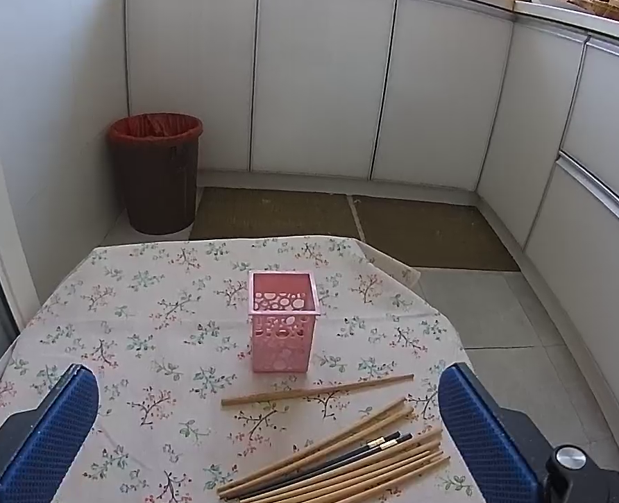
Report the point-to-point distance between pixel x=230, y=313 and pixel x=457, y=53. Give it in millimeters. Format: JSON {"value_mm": 1083}
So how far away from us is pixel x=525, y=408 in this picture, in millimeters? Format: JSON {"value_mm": 789}
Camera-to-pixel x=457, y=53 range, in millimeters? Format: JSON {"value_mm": 1172}
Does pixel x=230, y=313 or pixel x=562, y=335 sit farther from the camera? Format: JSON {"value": "pixel x=562, y=335"}
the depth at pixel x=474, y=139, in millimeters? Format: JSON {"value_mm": 1340}
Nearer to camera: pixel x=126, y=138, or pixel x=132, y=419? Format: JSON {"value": "pixel x=132, y=419"}
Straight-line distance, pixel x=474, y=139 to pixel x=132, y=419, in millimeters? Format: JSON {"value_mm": 1319}
